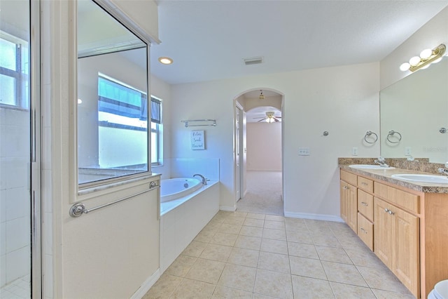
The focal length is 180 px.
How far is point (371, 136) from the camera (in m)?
2.725
